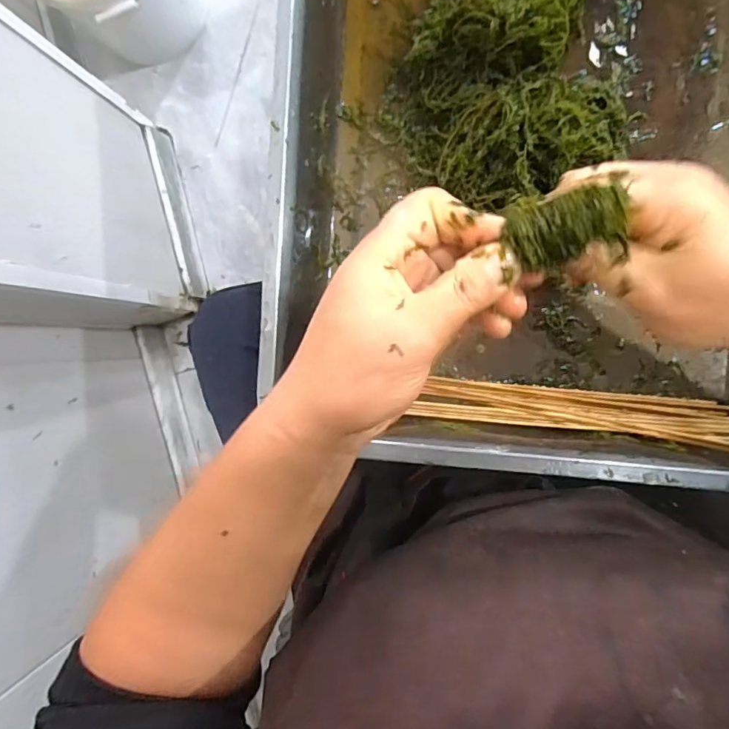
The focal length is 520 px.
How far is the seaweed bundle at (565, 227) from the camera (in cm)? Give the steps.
Edge pixels: (502, 245), (629, 211)
Physical size ≈ 5.6 cm
Apparent size = √((629 - 502)² + (245 - 211)²) = 131 px
Distance = focal length · physical size / apparent size = 520 · 5.6 / 131 = 22.2 cm
